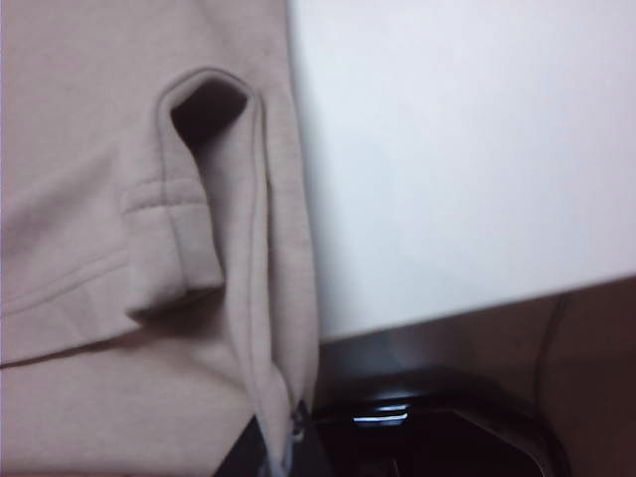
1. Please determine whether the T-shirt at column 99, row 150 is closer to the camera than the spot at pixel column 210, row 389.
no
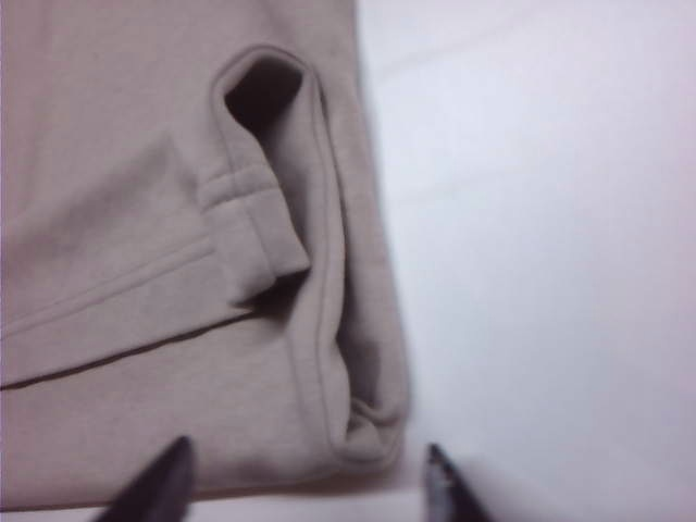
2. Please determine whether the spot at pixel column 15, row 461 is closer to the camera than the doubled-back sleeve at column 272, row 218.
no
